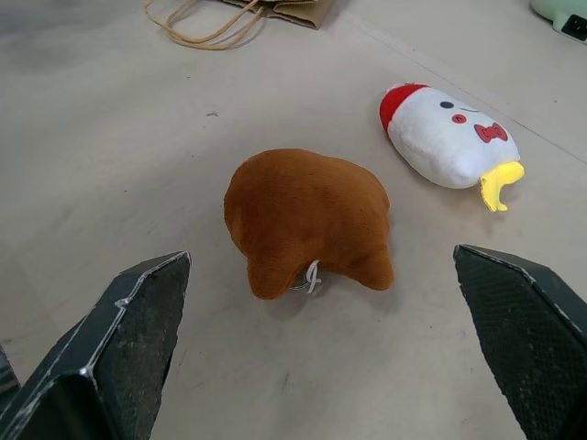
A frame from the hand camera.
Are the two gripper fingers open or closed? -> Open
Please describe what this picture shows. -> A brown plush object and a white plush toy with a face lie on a pale surface, with two dark gripper fingers in the foreground and part of a brown item with cord handles at the top.
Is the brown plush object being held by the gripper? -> No, it is not.
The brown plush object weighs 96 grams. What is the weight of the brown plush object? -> 96 grams
Judging from the image, how far is the point @ 448,137 from point 51,220, in cm? Tell me briefly. -> Straight line: 24.8 centimeters.
What's the 3D distance the point @ 307,221 to point 459,81, in cm? Tell me briefly. -> That's roughly 24.4 centimeters.
Distance of point 511,188 from the lens, in cm? Tell me briefly. -> Depth: 24.9 centimeters.
